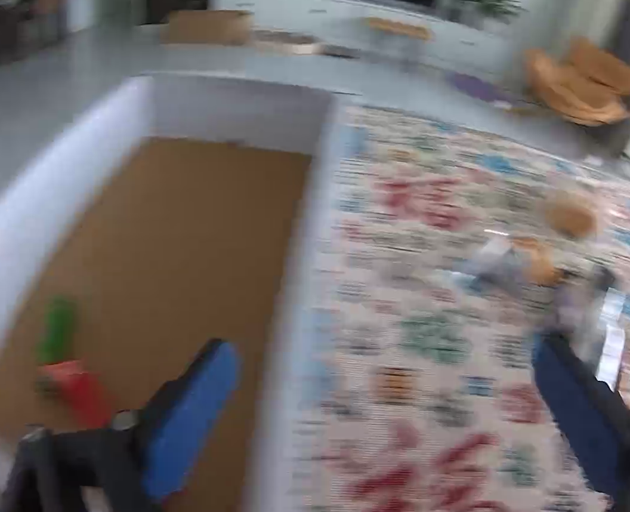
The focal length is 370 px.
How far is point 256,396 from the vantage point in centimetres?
26.0

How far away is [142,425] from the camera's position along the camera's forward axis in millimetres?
72

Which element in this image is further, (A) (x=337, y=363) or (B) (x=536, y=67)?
(B) (x=536, y=67)

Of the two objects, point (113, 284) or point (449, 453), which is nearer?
point (449, 453)

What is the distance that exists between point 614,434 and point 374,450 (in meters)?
0.221

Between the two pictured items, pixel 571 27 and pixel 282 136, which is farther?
pixel 571 27

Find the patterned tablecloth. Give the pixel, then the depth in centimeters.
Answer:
(437, 424), 25.9 centimeters

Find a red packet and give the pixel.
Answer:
[78, 384]

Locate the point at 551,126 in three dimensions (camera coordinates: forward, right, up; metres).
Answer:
(2.025, 1.590, 0.890)

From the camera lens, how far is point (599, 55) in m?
1.665

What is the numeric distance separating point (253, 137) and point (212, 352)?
42.3 centimetres

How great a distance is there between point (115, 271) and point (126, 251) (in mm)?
27

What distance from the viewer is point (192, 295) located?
0.316 meters

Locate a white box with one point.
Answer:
(306, 210)

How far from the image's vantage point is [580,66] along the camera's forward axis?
5.792 ft

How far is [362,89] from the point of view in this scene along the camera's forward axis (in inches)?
78.77

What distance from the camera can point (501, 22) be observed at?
2.135m

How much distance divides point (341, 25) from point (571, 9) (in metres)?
1.815

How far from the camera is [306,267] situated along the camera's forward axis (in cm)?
22.9

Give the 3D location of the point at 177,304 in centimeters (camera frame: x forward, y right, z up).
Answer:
(30.8, -12.2, -4.2)

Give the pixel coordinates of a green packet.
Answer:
(56, 328)
